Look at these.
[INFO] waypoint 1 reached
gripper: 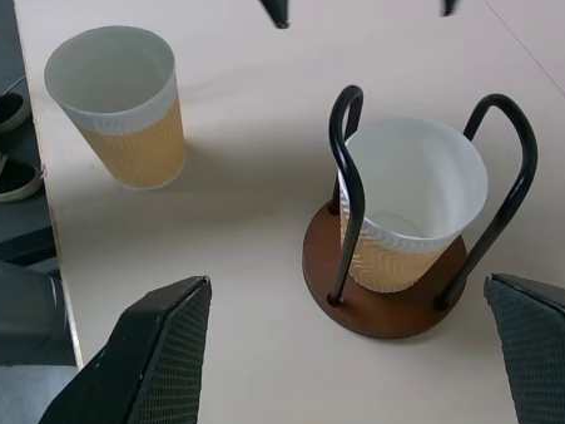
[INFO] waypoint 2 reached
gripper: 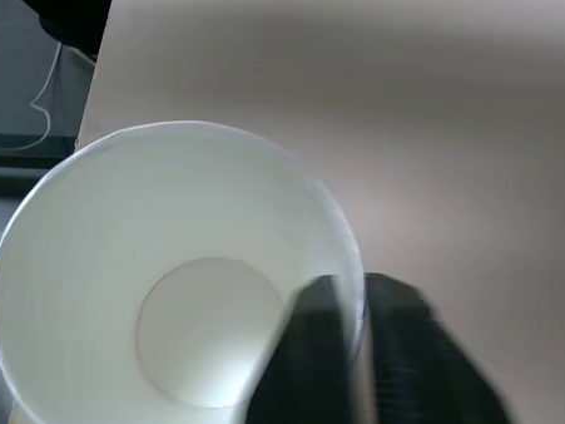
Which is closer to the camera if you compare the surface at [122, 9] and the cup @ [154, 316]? the cup @ [154, 316]
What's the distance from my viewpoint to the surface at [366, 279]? 8.7 cm
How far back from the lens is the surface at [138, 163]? 10.3 cm
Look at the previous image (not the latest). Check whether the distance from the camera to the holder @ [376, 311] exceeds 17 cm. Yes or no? yes
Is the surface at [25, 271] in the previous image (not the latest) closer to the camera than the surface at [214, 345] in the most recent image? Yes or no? no
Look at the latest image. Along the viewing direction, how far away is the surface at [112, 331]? 13.0 cm
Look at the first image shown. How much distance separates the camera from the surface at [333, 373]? 28.3 cm
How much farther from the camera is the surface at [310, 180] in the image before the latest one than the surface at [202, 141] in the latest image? 25.3 cm
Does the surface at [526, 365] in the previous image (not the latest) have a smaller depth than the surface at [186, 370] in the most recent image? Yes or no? yes
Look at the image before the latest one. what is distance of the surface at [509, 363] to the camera 9.2 cm
